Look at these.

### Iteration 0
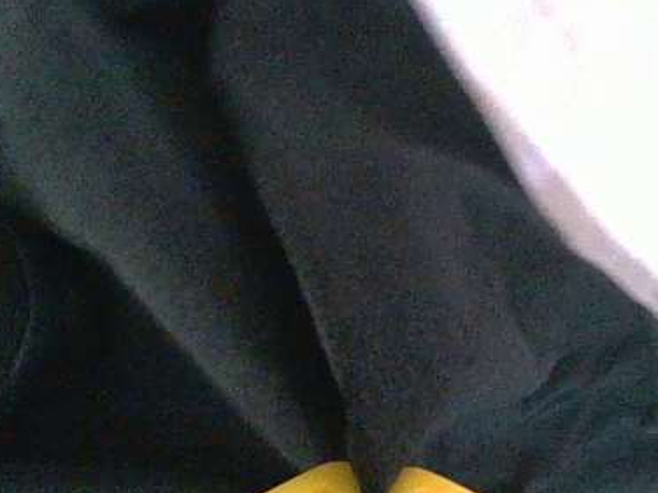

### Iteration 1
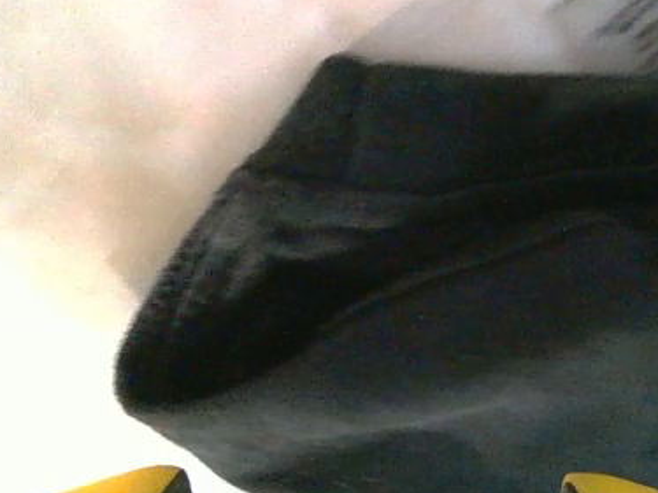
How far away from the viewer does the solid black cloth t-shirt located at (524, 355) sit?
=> 11.3 centimeters
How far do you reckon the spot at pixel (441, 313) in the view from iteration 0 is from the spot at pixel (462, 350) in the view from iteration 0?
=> 1.6 centimeters
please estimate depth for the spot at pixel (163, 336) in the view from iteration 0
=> 18.9 centimeters
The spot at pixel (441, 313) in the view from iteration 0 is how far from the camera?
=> 22.7 centimeters
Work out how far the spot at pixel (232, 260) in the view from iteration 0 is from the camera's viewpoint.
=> 18.7 centimeters
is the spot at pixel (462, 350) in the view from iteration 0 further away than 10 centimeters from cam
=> yes
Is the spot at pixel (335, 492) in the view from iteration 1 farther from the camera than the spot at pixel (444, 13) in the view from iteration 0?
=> no
